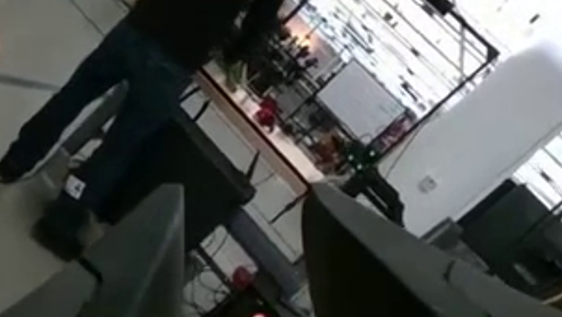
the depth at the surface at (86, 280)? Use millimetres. 68 mm
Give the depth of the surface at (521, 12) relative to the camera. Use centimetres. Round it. 419 cm
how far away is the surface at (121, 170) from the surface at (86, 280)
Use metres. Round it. 2.39 m
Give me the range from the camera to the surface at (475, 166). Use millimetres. 4102 mm
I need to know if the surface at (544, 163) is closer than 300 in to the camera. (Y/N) Y
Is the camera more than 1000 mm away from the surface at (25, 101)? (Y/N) Y
